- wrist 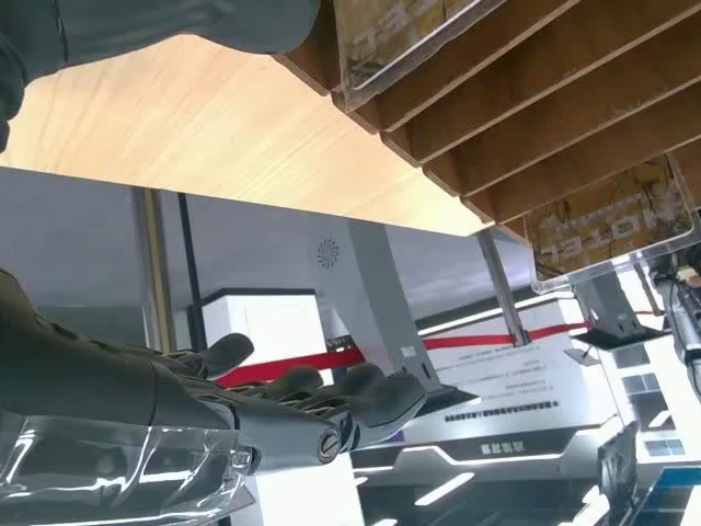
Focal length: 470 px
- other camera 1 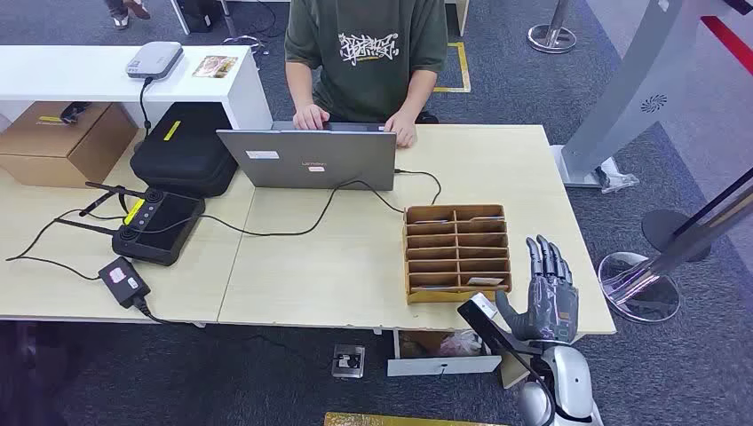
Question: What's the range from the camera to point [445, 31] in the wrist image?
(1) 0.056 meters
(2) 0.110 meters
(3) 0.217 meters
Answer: (2)

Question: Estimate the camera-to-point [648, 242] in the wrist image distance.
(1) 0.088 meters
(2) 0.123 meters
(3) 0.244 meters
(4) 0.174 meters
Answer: (4)

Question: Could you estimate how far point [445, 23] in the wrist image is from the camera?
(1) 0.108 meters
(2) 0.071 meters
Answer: (1)

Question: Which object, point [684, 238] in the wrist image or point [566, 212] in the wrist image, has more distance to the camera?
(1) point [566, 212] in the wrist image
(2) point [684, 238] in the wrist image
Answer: (1)

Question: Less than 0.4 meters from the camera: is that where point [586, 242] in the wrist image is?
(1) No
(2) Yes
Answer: (2)

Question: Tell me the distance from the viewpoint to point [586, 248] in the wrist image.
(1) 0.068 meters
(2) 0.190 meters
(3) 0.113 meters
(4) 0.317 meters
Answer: (2)

